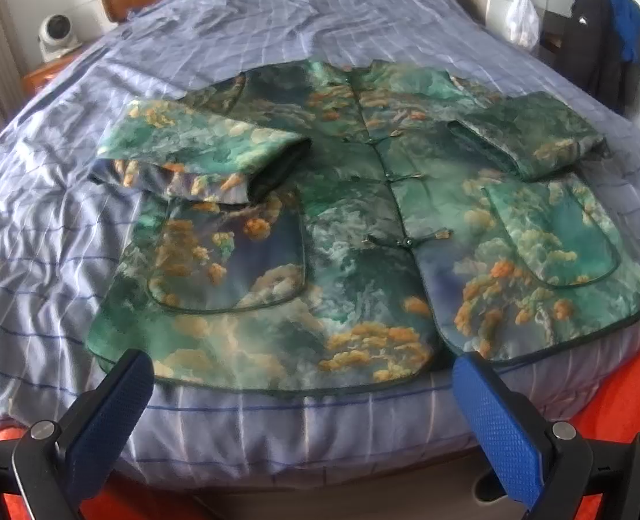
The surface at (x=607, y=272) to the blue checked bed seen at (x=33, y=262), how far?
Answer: 64.4 centimetres
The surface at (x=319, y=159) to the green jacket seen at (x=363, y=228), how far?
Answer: 12.2 centimetres
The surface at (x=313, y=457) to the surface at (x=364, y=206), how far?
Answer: 23.0 centimetres
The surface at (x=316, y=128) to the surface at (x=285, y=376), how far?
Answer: 34.2 centimetres
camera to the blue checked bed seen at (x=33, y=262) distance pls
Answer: 33.4 centimetres
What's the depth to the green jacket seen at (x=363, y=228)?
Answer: 32.3 centimetres
